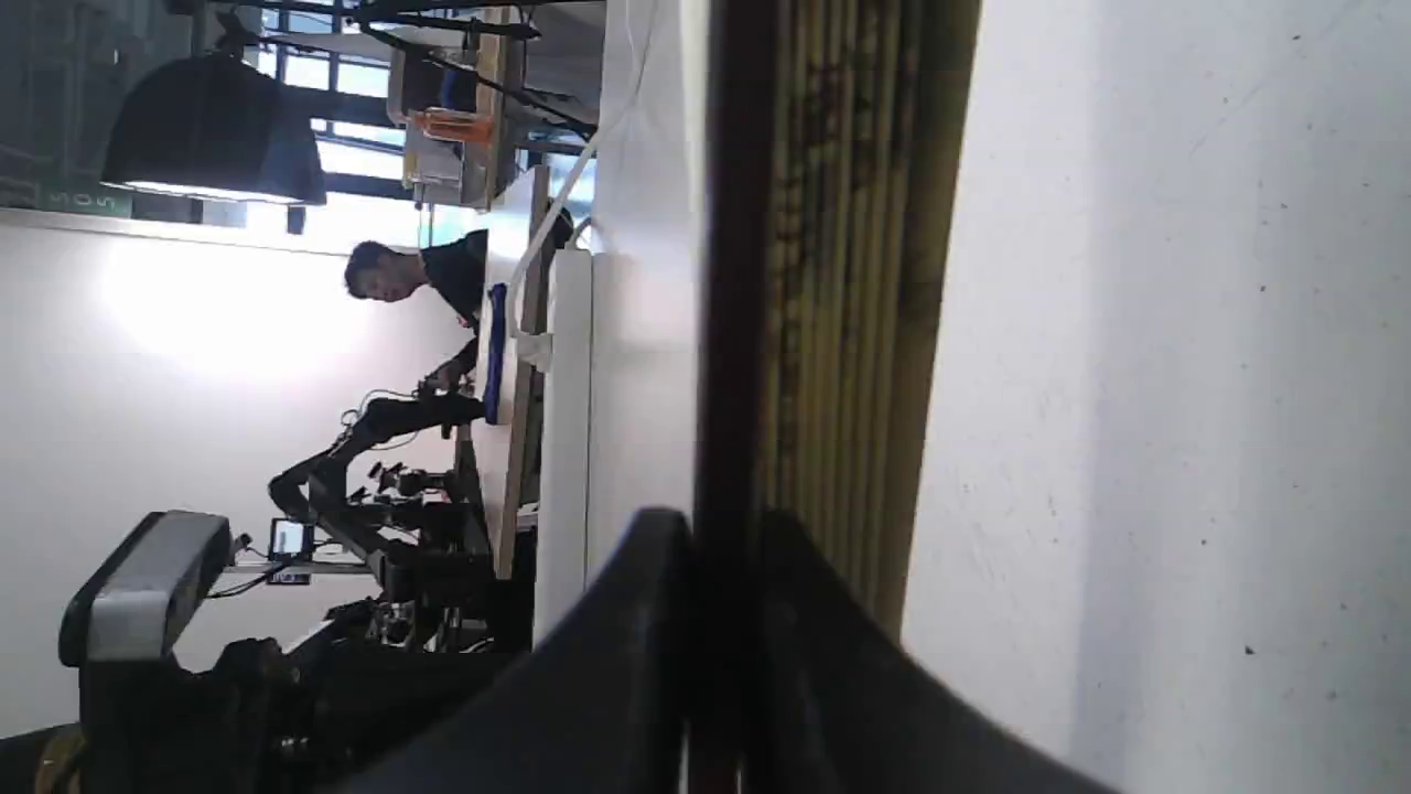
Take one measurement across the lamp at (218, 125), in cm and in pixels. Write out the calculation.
Physical size ~ 57.9 cm
Opposite edges: (212, 199), (224, 54)
Apparent size = sqrt((224 - 212)**2 + (199 - 54)**2) = 145 px
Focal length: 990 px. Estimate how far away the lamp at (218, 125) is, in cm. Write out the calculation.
Distance from the camera = focal length * physical size / apparent size = 990 * 57.9 / 145 = 395.3 cm
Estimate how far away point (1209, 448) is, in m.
0.18
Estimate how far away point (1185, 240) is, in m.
0.19
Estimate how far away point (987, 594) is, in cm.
24.8
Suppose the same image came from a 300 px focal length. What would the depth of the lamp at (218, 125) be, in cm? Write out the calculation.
Distance from the camera = focal length * physical size / apparent size = 300 * 57.9 / 145 = 119.8 cm
